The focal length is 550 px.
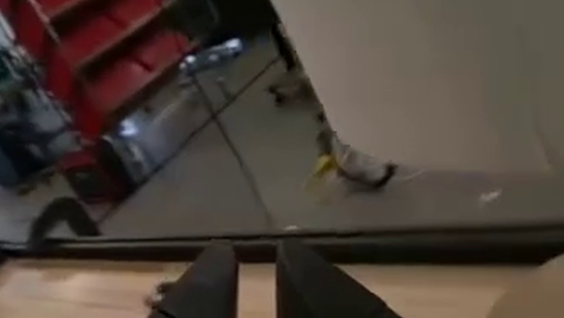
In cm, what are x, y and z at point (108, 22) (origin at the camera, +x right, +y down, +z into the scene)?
(-110.2, -87.0, 340.2)

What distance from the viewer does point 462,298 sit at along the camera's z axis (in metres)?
0.335

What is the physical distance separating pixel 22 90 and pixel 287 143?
2.190m

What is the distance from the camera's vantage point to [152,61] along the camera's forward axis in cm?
375.2

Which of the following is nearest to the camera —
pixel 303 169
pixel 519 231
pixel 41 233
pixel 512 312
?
pixel 512 312

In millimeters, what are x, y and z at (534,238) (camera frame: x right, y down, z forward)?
(140, 45, 334)

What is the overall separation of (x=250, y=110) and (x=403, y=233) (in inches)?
127.87

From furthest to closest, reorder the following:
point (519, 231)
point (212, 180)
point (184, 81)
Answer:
point (184, 81), point (212, 180), point (519, 231)

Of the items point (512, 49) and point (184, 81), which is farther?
point (184, 81)

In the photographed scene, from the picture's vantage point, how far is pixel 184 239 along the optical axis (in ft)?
1.669

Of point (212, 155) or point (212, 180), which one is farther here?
point (212, 155)

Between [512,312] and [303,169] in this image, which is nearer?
[512,312]

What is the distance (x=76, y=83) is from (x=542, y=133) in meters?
3.387

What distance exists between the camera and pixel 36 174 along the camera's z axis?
3866mm

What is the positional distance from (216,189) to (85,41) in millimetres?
1345

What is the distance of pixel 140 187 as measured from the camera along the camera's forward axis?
3.174 m

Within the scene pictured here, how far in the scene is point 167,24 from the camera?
12.647ft

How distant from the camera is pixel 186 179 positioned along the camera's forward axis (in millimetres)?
2984

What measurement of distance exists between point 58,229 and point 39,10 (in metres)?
2.721

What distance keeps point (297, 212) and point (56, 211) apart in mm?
1516

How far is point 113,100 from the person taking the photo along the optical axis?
340.6 cm

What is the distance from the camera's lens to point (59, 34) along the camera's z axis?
3.086 m

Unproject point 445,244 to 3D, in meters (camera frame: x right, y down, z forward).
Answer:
(0.100, 0.054, 0.364)
